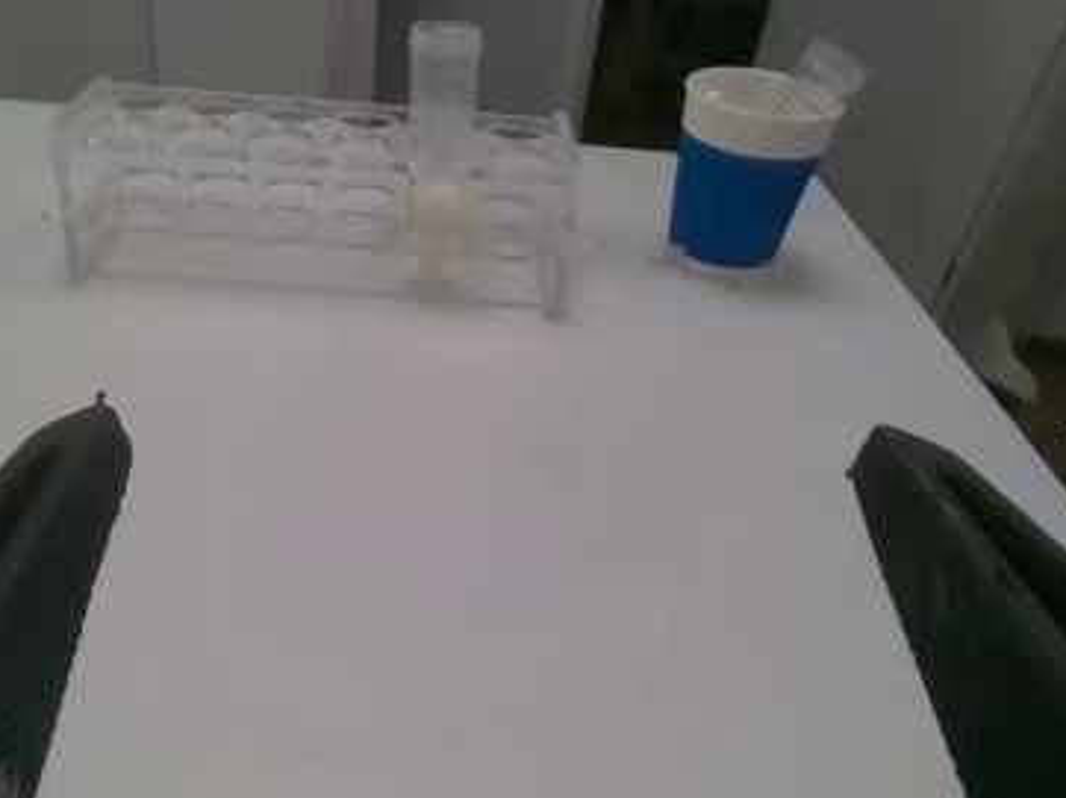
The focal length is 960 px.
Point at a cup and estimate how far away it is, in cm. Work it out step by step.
Pixel: (749, 145)
Edges: (742, 266), (767, 73)
Apparent span = √((767 - 742)² + (266 - 73)²) = 195 px
Actual span ≈ 9.9 cm
Distance from the camera = focal length × actual span / apparent span = 960 × 9.9 / 195 = 48.7 cm
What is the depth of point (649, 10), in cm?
249.0
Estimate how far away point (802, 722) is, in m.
0.28
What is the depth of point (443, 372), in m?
0.42
